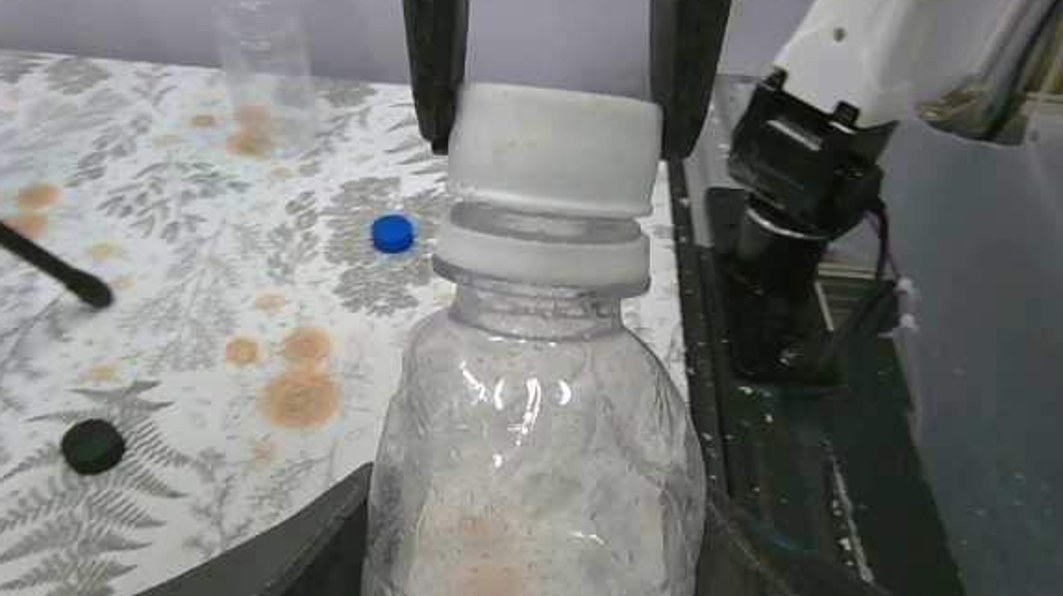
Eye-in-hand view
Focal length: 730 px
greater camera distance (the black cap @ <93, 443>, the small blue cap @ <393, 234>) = small blue cap
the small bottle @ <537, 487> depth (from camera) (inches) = 4
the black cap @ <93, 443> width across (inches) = 1
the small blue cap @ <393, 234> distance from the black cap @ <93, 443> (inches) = 9
